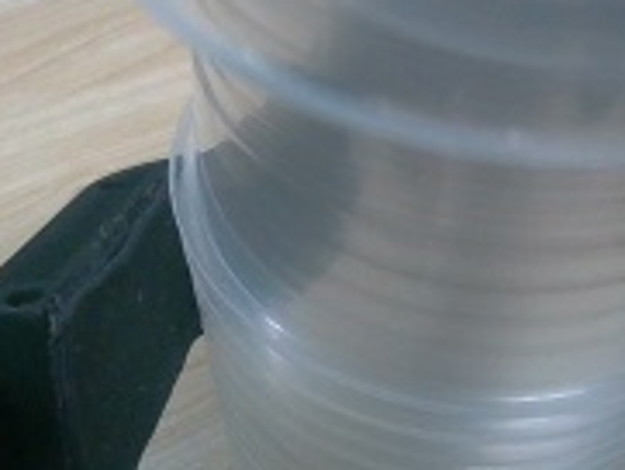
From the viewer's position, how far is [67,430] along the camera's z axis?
7.2 centimetres

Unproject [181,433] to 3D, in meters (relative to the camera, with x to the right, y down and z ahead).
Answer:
(-0.028, 0.043, 0.168)

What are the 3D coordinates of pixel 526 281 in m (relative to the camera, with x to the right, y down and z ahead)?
(0.020, 0.004, 0.068)

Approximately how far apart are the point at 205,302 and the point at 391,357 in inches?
1.01

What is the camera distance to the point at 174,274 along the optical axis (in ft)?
0.309

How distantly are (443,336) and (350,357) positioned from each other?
0.010 meters

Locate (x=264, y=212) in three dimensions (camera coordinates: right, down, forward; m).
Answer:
(-0.005, -0.002, 0.076)

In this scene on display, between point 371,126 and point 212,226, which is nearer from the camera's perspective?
point 371,126

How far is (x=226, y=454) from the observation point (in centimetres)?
16.5

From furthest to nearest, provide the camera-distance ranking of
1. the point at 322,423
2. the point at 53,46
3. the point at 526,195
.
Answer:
the point at 53,46
the point at 322,423
the point at 526,195

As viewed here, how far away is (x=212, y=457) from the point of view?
0.538 feet

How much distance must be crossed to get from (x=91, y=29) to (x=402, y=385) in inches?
9.05

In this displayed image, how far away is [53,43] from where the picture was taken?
0.264m

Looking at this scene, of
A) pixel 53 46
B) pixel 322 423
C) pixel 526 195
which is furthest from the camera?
pixel 53 46

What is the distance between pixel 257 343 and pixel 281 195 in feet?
0.062

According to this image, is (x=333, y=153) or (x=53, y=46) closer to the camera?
(x=333, y=153)

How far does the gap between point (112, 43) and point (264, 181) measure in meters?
0.210

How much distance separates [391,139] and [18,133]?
0.646 ft

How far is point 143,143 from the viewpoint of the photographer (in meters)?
0.230

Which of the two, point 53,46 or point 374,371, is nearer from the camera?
point 374,371

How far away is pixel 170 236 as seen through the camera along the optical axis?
0.093 m

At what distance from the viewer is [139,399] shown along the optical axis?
0.087 m

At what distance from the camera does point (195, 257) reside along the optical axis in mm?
89
